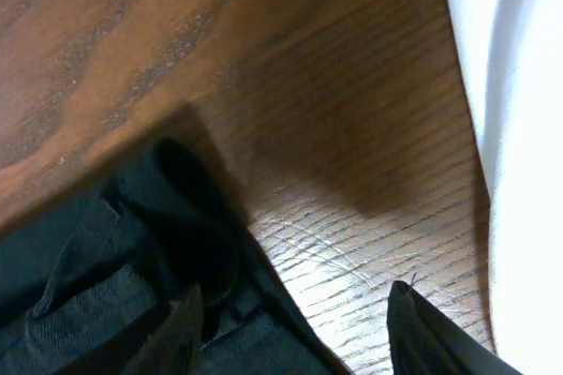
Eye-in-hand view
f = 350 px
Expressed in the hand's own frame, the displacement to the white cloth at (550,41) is 70 millimetres right, 67 millimetres up and 31 millimetres forward.
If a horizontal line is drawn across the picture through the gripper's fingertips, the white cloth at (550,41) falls above it.
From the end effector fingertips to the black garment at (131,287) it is 71 millimetres.
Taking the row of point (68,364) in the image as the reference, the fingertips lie above it.
